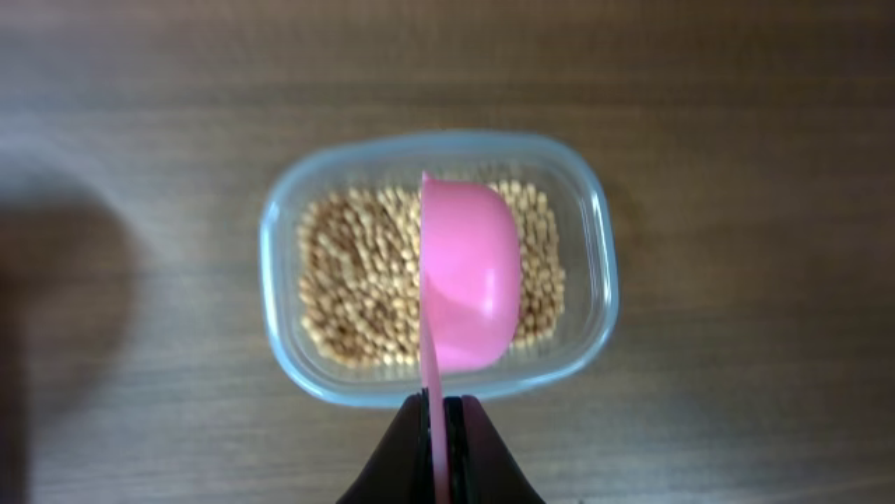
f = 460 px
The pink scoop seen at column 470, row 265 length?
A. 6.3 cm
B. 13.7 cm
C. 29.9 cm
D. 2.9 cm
A
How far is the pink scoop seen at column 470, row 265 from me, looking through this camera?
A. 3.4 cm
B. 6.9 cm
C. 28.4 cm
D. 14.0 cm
D
